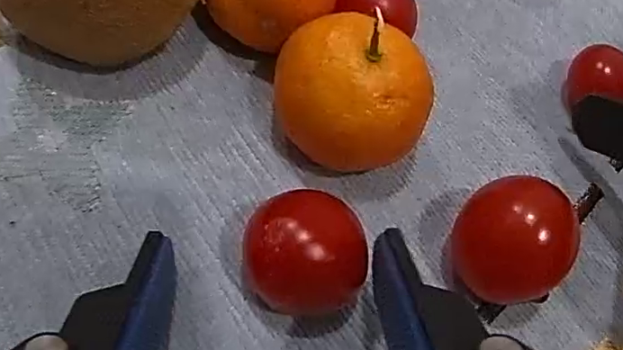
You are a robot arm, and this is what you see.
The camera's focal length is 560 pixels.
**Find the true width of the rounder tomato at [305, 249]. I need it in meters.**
It measures about 0.027 meters.

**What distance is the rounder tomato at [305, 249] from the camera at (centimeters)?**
Its depth is about 11.1 centimeters.

